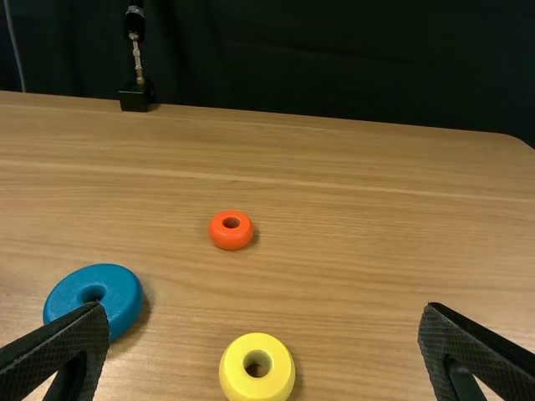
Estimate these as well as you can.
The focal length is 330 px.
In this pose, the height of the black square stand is 35 mm.
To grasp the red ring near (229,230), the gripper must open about 43 mm.
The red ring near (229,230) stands 20 mm high.
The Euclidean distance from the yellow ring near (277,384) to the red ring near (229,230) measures 147 mm.
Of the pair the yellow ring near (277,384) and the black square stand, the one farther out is the black square stand.
